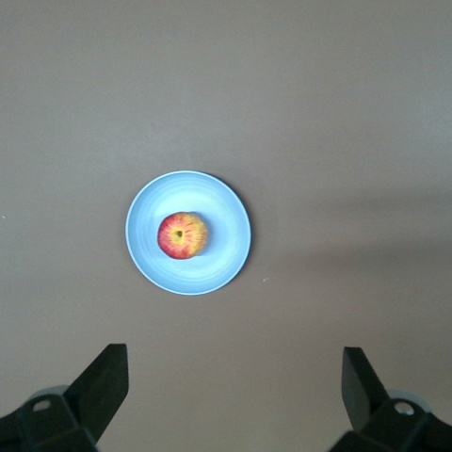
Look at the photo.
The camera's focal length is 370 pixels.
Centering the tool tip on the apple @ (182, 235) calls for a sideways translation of 0.10 m to the left.
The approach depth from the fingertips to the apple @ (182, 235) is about 0.38 m.
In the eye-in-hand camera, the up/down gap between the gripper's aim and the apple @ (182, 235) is 0.02 m up.
